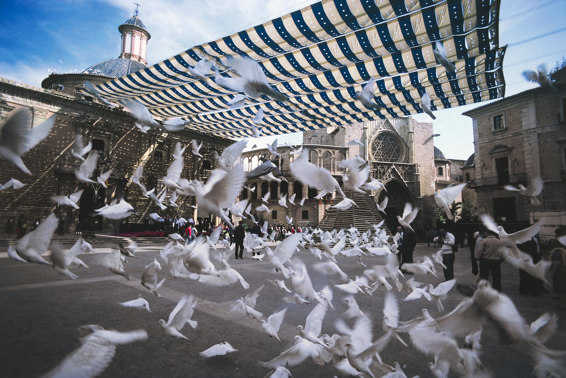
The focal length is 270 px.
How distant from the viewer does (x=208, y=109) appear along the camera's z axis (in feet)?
34.2

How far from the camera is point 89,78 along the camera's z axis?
2189cm

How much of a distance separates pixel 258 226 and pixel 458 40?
10.2 meters

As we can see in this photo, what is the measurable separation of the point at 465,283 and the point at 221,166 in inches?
262

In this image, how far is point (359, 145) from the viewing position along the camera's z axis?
33.6m

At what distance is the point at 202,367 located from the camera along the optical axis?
96.2 inches

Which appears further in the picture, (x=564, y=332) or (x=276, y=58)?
(x=276, y=58)

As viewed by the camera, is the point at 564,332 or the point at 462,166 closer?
the point at 564,332

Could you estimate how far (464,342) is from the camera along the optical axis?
284 cm

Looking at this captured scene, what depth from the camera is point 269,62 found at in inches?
301

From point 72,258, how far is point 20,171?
18381 mm

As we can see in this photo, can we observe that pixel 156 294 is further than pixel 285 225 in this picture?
No

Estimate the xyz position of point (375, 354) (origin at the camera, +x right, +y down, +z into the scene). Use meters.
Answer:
(0.82, 1.48, 2.43)

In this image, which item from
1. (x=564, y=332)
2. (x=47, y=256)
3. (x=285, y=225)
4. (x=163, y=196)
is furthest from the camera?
(x=285, y=225)

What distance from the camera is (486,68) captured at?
6.73m

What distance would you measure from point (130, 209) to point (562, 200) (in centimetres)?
1669

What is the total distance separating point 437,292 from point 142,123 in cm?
492

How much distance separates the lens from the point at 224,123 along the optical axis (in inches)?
462

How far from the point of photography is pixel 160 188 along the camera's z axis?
71.5ft

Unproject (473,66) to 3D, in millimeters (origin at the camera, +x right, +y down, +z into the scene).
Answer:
(4621, -2983, 6586)

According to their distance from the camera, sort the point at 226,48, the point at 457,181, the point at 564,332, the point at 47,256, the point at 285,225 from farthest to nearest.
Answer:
the point at 457,181
the point at 285,225
the point at 226,48
the point at 564,332
the point at 47,256

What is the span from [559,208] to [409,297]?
12.4 metres

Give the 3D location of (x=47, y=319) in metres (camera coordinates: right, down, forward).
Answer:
(-2.88, 1.60, 3.32)
